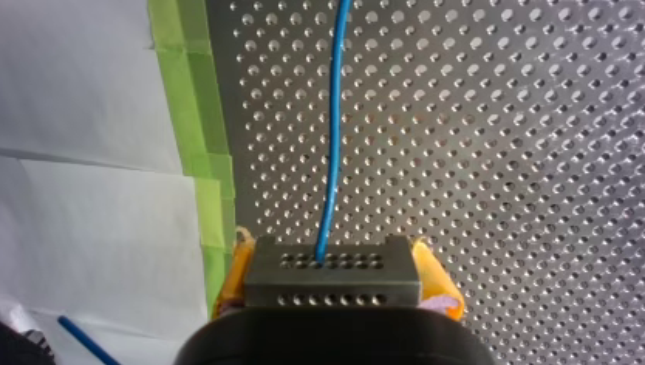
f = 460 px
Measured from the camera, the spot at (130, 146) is 457mm away.
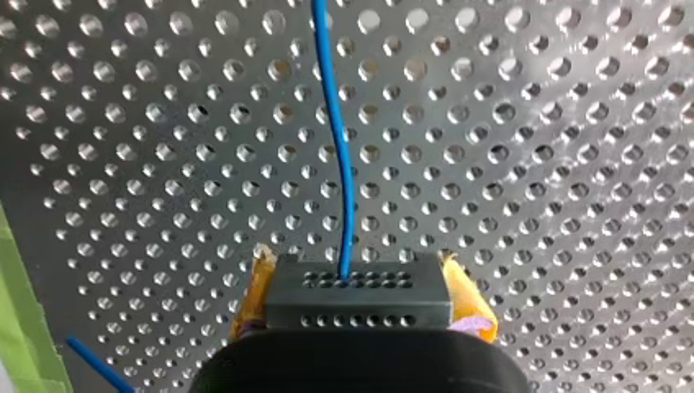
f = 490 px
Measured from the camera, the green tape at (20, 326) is 315mm away.
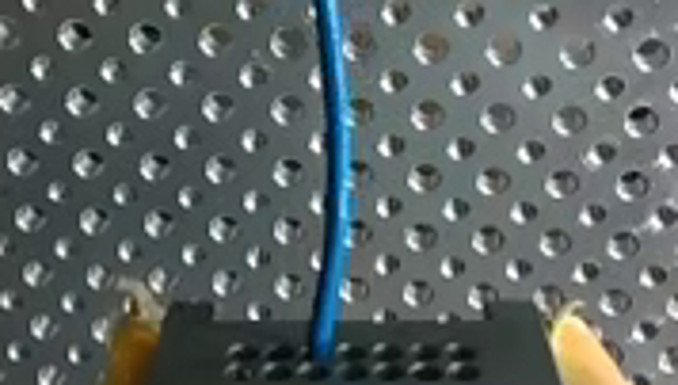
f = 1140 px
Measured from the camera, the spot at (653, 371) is 364mm away.
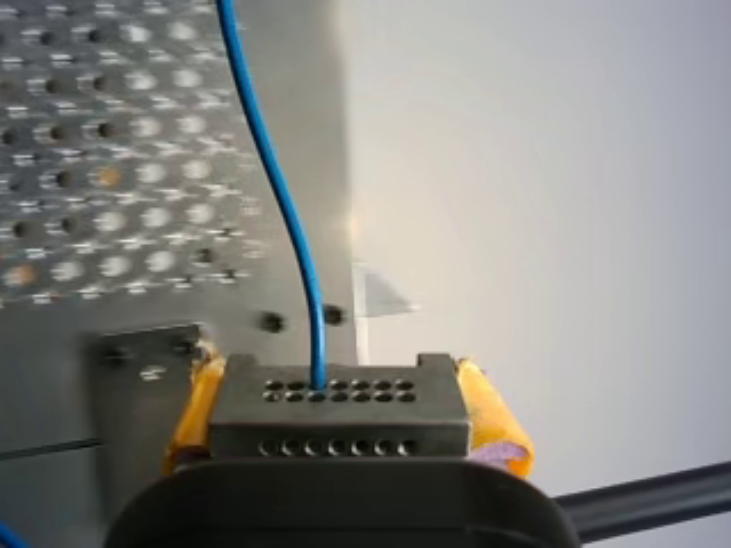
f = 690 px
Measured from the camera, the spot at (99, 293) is 304mm away.
